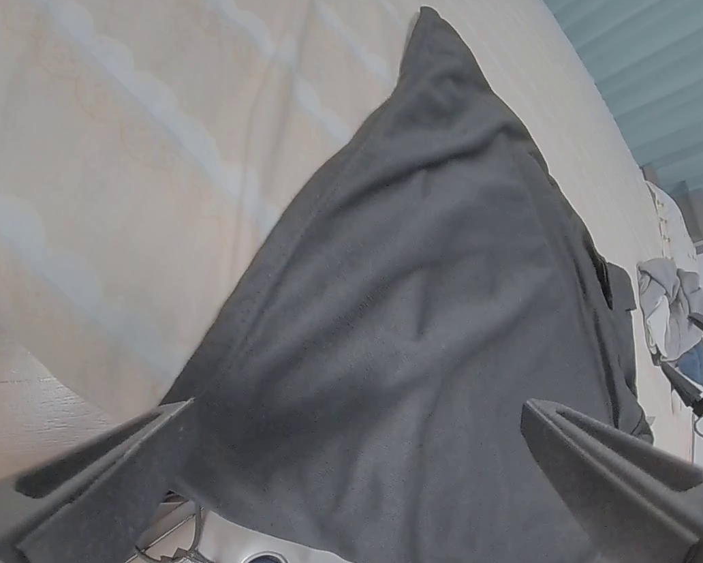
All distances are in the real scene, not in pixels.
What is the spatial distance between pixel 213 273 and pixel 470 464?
187 millimetres

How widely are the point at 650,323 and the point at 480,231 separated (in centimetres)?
64.5

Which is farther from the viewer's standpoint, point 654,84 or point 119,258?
point 654,84

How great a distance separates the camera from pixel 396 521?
168 millimetres

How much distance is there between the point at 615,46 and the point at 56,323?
185.7cm

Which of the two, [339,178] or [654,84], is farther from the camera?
[654,84]

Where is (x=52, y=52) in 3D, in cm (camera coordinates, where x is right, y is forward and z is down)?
(-12.6, 10.0, -9.0)

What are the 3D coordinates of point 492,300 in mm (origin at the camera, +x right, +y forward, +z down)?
(98, 238, 14)

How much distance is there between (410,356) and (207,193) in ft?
0.414

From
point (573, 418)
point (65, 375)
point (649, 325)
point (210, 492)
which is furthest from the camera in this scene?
point (649, 325)

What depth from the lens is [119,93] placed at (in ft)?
0.389

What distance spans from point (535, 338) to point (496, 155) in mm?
160

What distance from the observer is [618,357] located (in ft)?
1.420

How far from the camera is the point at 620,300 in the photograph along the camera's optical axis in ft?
1.522

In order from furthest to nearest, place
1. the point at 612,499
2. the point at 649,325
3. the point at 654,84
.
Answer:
the point at 654,84
the point at 649,325
the point at 612,499

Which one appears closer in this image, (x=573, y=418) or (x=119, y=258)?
(x=573, y=418)

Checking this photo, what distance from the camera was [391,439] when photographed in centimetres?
17.1

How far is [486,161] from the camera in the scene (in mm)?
269

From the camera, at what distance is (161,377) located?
12.5 cm

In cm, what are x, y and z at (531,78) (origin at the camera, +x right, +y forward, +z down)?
(27.2, 43.9, -29.9)

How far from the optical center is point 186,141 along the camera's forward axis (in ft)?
0.446

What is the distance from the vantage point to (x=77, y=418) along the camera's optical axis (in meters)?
0.111

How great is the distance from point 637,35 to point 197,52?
1.765 metres
